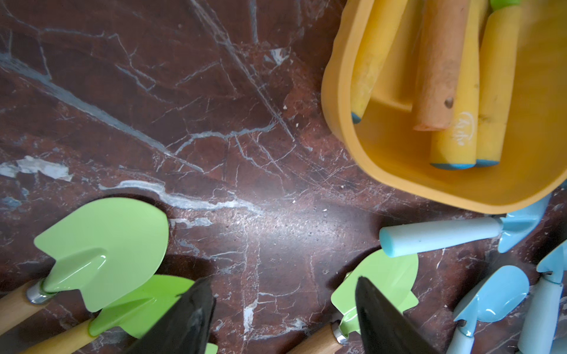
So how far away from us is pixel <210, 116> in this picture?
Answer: Approximately 0.147 m.
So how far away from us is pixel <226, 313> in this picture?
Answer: Approximately 0.203 m.
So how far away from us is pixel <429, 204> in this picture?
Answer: Approximately 0.198 m.
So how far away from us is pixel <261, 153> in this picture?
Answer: Approximately 0.160 m.
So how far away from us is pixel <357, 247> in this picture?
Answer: Approximately 0.201 m.
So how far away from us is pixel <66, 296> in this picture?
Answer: Approximately 0.176 m.
